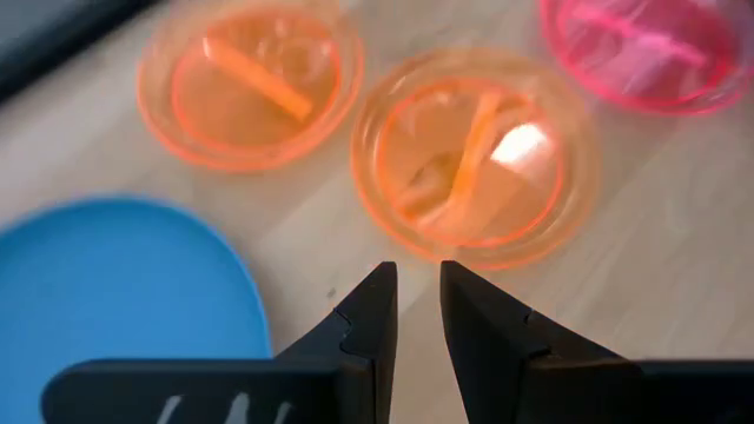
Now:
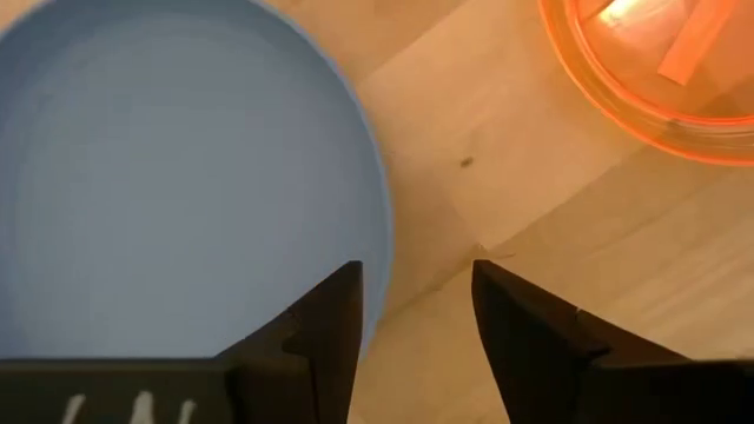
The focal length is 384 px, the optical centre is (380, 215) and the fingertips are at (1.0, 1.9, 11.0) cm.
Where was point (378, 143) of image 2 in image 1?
[264, 289]
